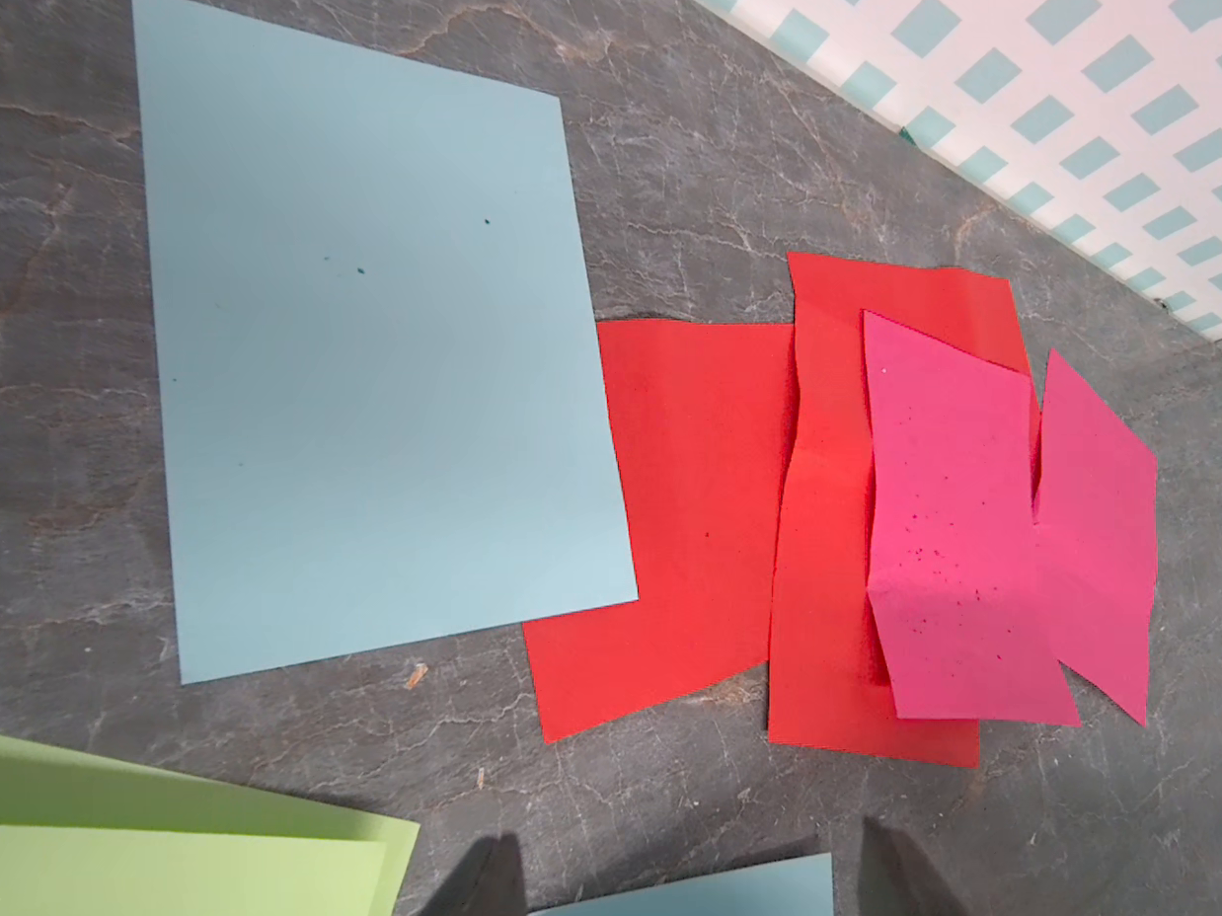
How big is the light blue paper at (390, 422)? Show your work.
Physical size ~ 20.8 cm
Opposite edges: (359, 49), (409, 641)
Size in pixels = sqrt((409 - 359)**2 + (641 - 49)**2) = 594 px
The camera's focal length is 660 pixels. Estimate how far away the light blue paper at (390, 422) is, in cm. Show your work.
Distance = focal length * physical size / size in pixels = 660 * 20.8 / 594 = 23.1 cm
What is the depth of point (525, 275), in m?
0.27
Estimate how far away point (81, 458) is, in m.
0.19
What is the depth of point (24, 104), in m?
0.19
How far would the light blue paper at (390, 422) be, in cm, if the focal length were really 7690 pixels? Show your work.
Distance = focal length * physical size / size in pixels = 7690 * 20.8 / 594 = 269.3 cm
